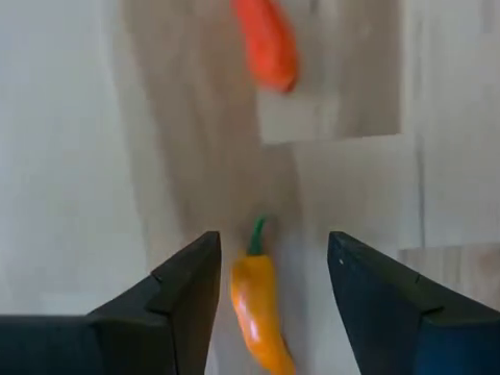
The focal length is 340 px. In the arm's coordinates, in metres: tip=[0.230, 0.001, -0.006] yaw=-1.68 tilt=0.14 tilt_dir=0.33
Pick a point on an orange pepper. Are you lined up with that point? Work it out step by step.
Orange pepper: pixel (256, 308)
Spot straight below the gripper: (278, 240)
Error right in the picture ~ -0.007 m
Error up in the picture ~ -0.020 m
Picture right, in the arm's axes = (cos(yaw), sin(yaw)) = (cos(-1.68), sin(-1.68)) = (-0.109, -0.994)
Picture up, in the arm's axes = (-sin(yaw), cos(yaw)) = (0.994, -0.109)
Move = error right * picture right + error up * picture up = -0.007 * (-0.109, -0.994) + (-0.020) * (0.994, -0.109) = (-0.019, 0.009) m
Target = tip + move = (0.230, 0.001) + (-0.019, 0.009) = (0.211, 0.010) m
Length of the move = sqrt((-0.019)**2 + 0.009**2) = 0.021 m
Lined up (within 0.02 m)? 0.021 >= 0.02, so no
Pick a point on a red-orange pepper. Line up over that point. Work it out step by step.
Red-orange pepper: pixel (267, 42)
Spot straight below the gripper: (278, 240)
Error right in the picture ~ -0.005 m
Error up in the picture ~ 0.063 m
Picture right, in the arm's axes = (cos(yaw), sin(yaw)) = (cos(-1.68), sin(-1.68)) = (-0.109, -0.994)
Picture up, in the arm's axes = (-sin(yaw), cos(yaw)) = (0.994, -0.109)
Move = error right * picture right + error up * picture up = -0.005 * (-0.109, -0.994) + 0.063 * (0.994, -0.109) = (0.063, -0.002) m
Target = tip + move = (0.230, 0.001) + (0.063, -0.002) = (0.293, -0.001) m
Length of the move = sqrt(0.063**2 + (-0.002)**2) = 0.063 m
Lined up already (within 0.02 m)? 0.063 >= 0.02, so no
